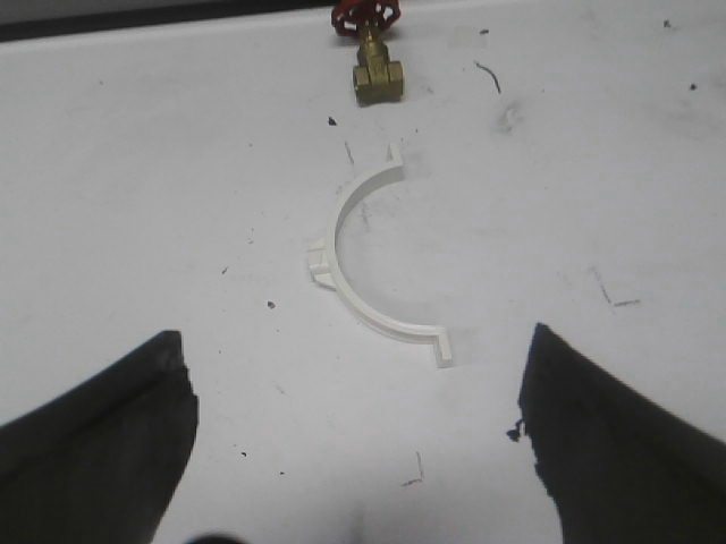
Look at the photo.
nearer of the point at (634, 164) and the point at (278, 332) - the point at (278, 332)
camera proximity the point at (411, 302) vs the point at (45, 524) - the point at (45, 524)
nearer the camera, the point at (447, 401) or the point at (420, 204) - the point at (447, 401)
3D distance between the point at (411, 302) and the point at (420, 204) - 0.070 m
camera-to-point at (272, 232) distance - 0.364 m
